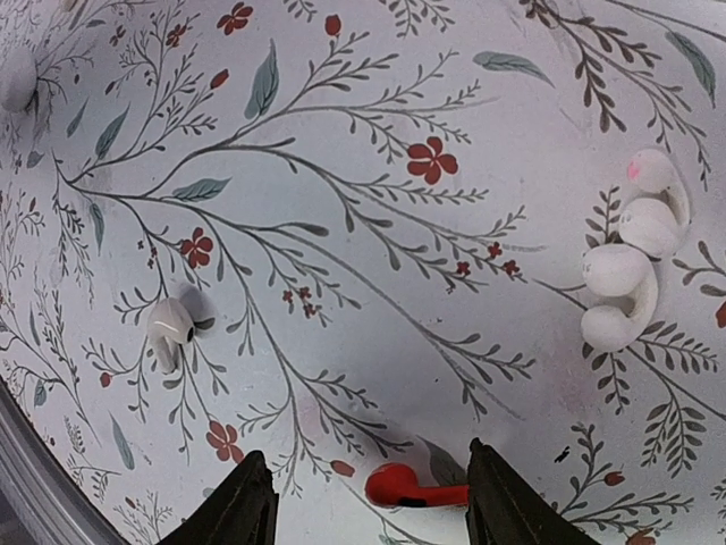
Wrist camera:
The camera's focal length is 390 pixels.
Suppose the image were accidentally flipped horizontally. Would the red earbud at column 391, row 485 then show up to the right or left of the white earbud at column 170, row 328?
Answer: left
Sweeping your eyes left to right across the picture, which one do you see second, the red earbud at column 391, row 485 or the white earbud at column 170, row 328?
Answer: the red earbud
